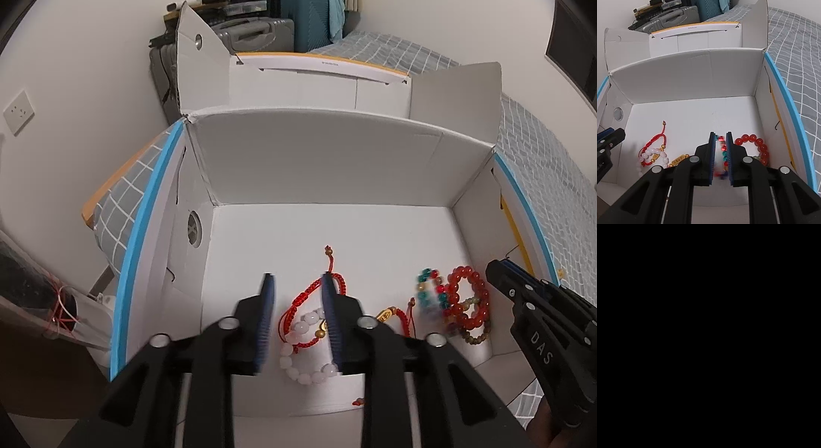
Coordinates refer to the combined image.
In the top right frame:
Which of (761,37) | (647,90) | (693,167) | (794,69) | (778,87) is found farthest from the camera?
(794,69)

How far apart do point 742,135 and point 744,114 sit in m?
0.05

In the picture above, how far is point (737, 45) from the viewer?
0.37 m

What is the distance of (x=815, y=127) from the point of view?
0.19m

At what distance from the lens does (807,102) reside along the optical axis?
0.23 metres

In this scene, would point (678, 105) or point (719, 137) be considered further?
point (678, 105)

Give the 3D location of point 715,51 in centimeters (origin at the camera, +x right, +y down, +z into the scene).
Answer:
(0.8, -9.8, 17.9)

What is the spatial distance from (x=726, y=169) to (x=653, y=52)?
1.487 feet

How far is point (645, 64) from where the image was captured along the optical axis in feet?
0.65

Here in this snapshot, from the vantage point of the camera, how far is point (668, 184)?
0.07 m

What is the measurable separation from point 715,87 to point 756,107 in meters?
0.10

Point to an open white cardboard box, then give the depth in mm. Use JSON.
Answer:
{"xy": [687, 77], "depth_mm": 226}

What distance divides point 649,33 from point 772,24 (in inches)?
29.63

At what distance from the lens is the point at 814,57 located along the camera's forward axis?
35.7cm

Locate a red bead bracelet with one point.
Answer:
(759, 145)

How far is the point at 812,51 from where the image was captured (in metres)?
0.38

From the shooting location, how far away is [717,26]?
1.120 feet

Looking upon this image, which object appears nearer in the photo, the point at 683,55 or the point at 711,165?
the point at 711,165

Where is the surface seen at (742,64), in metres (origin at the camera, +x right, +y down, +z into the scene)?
(0.058, -0.084, 0.196)

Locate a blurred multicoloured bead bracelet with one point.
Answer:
(724, 155)
